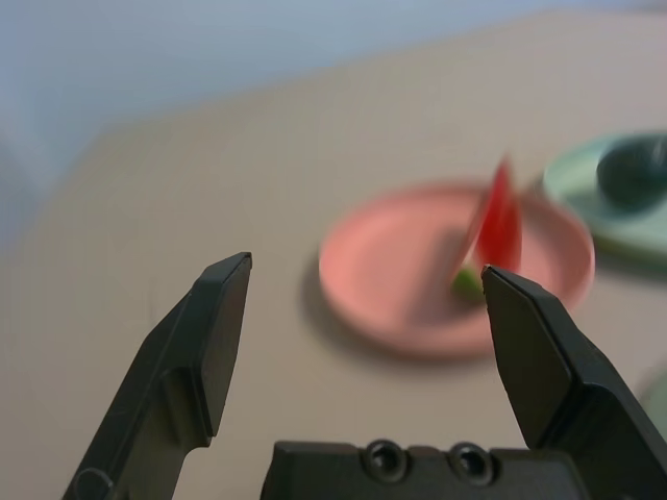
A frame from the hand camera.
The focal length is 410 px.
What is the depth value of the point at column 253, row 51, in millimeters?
694 millimeters.
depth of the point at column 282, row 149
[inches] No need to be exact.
20 inches.
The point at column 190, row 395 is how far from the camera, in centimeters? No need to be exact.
8 centimeters.
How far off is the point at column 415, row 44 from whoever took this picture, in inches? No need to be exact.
28 inches.
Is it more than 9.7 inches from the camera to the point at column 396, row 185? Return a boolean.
True
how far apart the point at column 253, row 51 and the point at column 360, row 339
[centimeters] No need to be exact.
60 centimeters.
